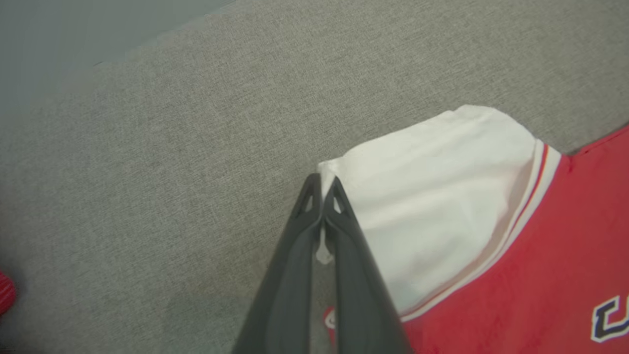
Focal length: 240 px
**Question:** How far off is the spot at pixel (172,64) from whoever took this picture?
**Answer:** roughly 6.9 inches

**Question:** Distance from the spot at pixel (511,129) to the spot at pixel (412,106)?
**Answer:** roughly 2.3 inches

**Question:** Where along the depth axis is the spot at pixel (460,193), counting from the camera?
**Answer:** roughly 5.0 inches

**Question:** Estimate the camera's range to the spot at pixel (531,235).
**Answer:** roughly 5.3 inches

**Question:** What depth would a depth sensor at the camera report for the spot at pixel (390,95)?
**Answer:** roughly 6.2 inches

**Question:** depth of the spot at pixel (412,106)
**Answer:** roughly 6.1 inches

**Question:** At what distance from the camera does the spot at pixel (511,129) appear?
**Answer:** roughly 5.4 inches

